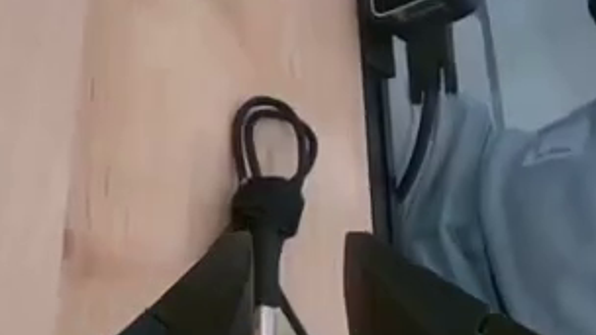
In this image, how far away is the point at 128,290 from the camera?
0.645ft

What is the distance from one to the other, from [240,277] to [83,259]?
116mm

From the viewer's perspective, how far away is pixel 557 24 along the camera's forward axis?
3110 millimetres

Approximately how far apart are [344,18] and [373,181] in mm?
83

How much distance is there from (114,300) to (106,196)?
0.03 meters

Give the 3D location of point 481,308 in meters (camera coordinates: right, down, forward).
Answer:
(0.022, 0.017, 0.078)

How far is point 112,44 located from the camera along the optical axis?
213 mm

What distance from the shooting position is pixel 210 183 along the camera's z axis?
0.23 meters

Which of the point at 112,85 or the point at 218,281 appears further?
the point at 112,85

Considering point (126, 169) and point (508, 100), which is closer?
point (126, 169)

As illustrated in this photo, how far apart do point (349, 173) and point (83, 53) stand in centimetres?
13.6

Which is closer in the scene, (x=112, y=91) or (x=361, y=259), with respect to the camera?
(x=361, y=259)

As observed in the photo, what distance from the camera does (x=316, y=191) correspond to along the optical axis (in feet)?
0.90

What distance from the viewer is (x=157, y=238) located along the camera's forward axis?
0.686 ft

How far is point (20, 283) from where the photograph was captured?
172mm

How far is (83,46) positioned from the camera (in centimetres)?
20.4

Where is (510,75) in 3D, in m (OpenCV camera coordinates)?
(0.832, -0.365, 2.573)

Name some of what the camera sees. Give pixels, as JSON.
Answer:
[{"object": "cable", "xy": [277, 216]}]
